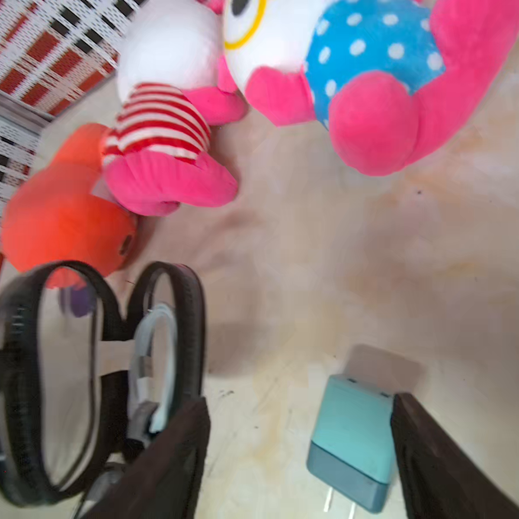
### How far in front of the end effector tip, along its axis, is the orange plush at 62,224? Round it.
16cm.

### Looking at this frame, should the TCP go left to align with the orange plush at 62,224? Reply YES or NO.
YES.

